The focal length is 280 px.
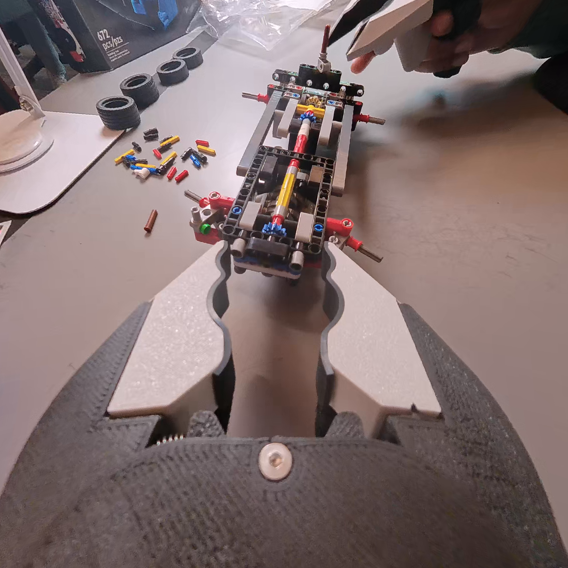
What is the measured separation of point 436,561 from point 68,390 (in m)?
0.077

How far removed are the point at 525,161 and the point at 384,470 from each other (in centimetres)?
29.8

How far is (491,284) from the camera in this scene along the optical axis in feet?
0.611

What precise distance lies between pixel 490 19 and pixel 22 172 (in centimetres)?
48.8

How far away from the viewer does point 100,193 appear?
273 mm

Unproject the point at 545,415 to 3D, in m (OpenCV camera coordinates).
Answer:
(0.133, 0.066, 0.149)

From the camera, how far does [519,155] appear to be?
241mm

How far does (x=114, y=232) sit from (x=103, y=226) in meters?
0.016

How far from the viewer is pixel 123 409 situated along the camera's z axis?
0.205 ft

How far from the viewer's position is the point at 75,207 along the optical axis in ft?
0.873

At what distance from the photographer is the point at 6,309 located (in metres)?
0.213

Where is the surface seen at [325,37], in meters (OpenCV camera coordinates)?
(0.035, -0.209, 0.225)

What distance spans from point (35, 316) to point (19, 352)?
27 mm

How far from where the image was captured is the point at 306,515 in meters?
0.046

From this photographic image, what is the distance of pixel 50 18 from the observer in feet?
1.211

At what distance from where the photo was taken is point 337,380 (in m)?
0.071

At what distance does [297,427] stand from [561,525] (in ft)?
0.391

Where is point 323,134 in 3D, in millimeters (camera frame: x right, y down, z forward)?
(30, -116, 209)
